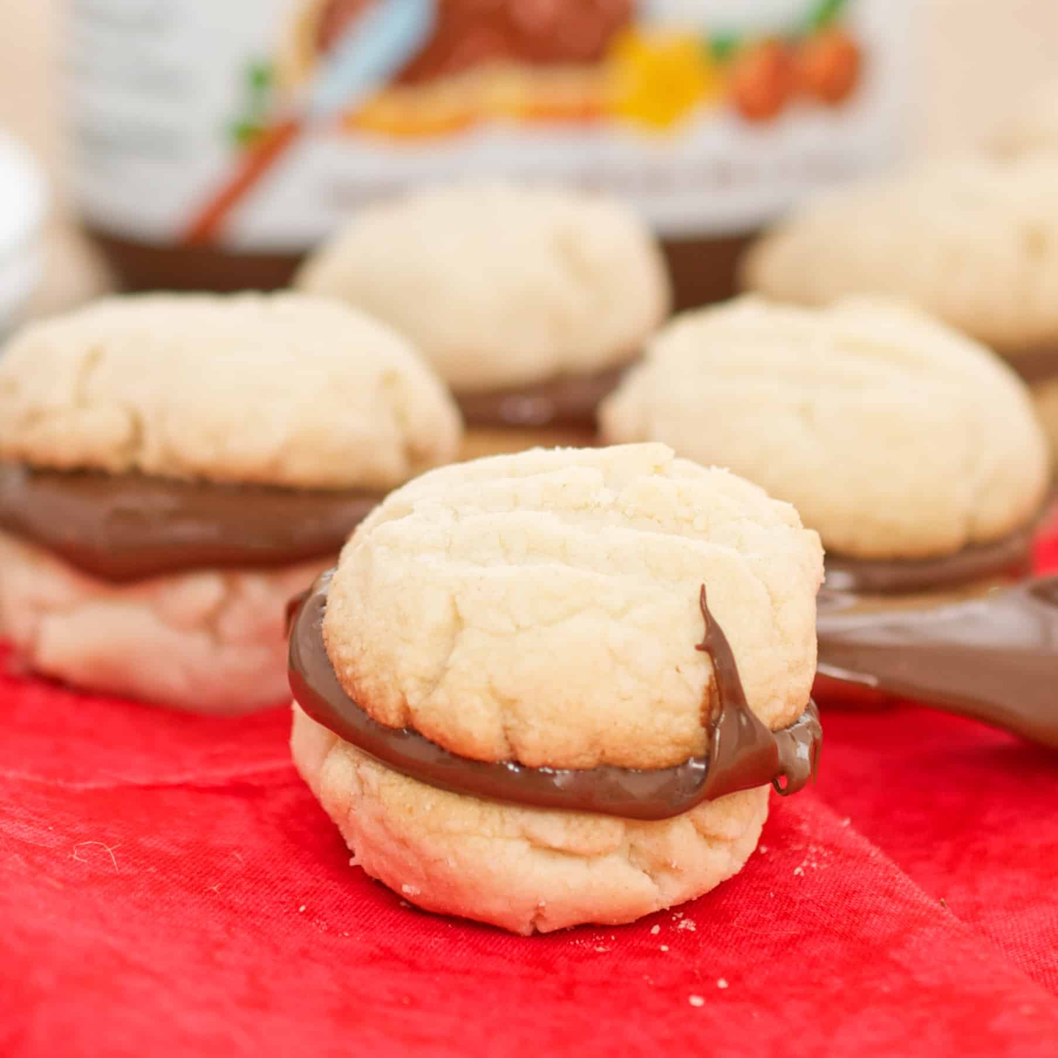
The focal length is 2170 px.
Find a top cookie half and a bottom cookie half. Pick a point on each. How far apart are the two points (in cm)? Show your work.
Top cookie half: pixel (502, 279), depth ≈ 27.3 cm
Bottom cookie half: pixel (519, 846), depth ≈ 17.0 cm
Offset across the image ≈ 5.6 cm
Depth offset = 27.3 − 17.0 = 10.3 cm
Distance = √(offset across the image² + depth offset²) = √(5.6² + 10.3²) = 11.7 cm
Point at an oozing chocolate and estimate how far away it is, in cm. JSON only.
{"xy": [569, 788], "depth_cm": 16.8}
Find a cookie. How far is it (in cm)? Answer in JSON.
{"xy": [557, 681], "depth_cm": 16.8}
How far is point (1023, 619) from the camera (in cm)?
20.6
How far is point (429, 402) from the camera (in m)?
0.233
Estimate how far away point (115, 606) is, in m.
0.224
